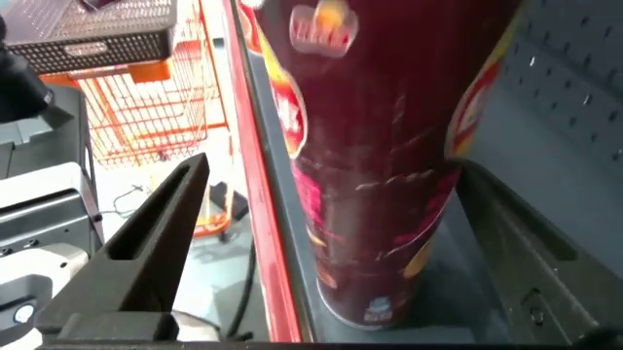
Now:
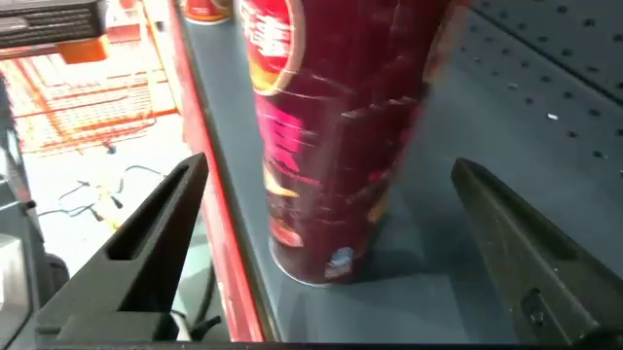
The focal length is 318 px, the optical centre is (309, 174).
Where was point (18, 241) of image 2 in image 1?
[85, 254]
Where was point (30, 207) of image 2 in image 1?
[98, 220]
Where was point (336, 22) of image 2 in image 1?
moved
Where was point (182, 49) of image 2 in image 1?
[244, 79]
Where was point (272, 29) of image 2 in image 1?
moved
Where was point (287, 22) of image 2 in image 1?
moved
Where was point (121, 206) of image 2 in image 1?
hidden
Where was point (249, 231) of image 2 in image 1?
[304, 277]
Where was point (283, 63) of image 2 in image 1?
moved
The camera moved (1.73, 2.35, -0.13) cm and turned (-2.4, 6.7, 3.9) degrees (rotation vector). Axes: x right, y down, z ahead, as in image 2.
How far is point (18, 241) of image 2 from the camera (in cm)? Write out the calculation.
Same point in image 1: (85, 254)
Lens distortion: small
Corrected for the turn = (85, 254) rotated by (2.4, -6.7, -3.9) degrees = (33, 264)
Shift in y = 264 - 241 = 23 px
Pixels from centre = 264 - 174 = 90 px
Depth = (focal length * move down - pixels from centre * move ahead) / shift = (318 * 2.35 - 90 * (-0.13)) / 23 = (747.3 - (-11.7)) / 23 = 759 / 23 = 33.0 cm
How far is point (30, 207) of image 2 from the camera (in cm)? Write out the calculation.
Same point in image 1: (98, 220)
Lens distortion: small
Corrected for the turn = (98, 220) rotated by (2.4, -6.7, -3.9) degrees = (45, 227)
Shift in y = 227 - 207 = 20 px
Pixels from centre = 227 - 174 = 53 px
Depth = (focal length * move down - pixels from centre * move ahead) / shift = (318 * 2.35 - 53 * (-0.13)) / 20 = (747.3 - (-6.89)) / 20 = 754.19 / 20 = 37.7 cm
